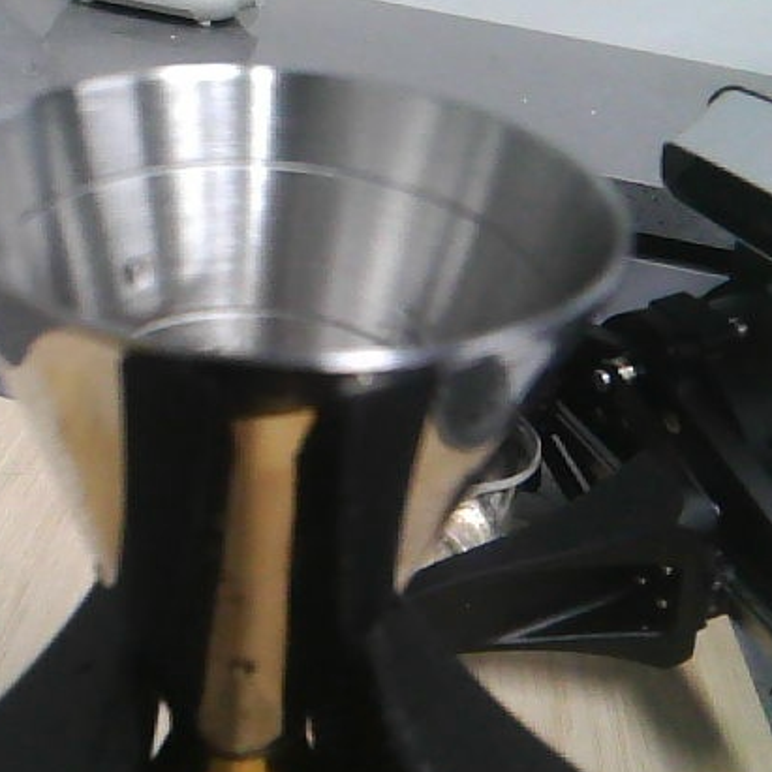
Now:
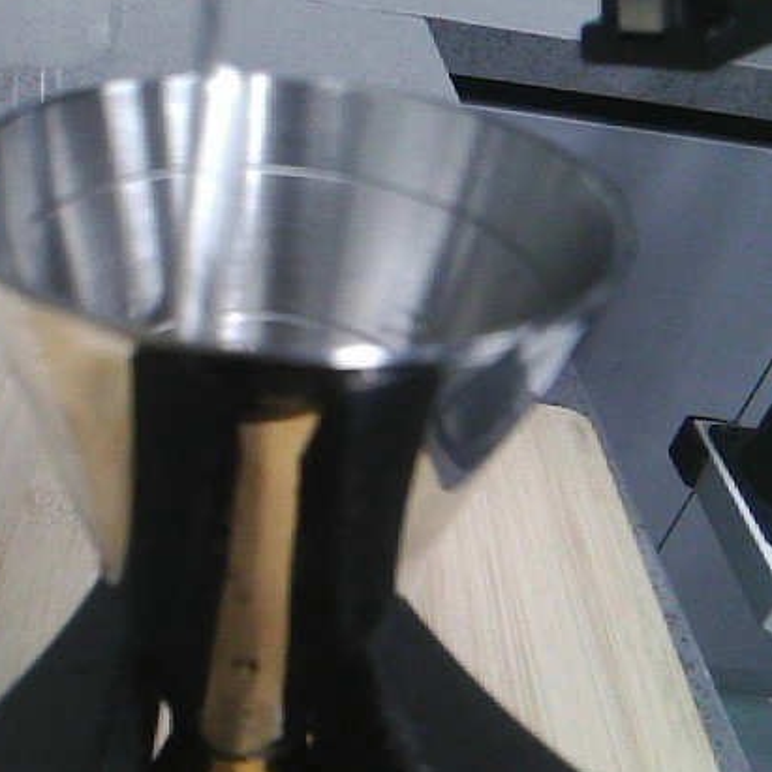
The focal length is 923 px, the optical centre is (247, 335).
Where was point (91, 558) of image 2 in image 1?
hidden
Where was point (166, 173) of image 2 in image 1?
moved
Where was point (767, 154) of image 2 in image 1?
out of view
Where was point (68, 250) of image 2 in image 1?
moved
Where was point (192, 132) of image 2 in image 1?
moved
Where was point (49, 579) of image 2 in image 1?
hidden
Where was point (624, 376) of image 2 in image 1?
hidden
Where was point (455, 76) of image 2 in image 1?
hidden
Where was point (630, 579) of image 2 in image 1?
[759, 734]
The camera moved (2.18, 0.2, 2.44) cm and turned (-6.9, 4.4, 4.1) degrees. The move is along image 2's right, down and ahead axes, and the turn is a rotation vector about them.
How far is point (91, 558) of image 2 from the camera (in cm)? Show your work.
Match in image 1: hidden, so can't triangulate
Estimated depth ≈ 22.1 cm
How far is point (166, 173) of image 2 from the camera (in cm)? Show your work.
Match in image 1: it moved, so can't triangulate
Estimated depth ≈ 11.9 cm
